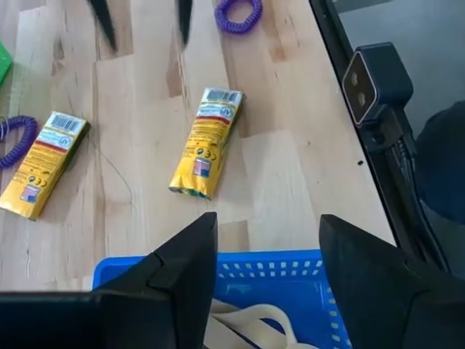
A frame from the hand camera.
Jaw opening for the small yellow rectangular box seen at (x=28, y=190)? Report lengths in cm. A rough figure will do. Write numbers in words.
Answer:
four centimetres
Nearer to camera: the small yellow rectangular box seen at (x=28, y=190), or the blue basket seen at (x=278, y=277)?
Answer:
the blue basket
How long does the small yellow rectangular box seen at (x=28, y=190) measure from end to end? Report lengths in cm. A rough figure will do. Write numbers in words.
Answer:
nine centimetres
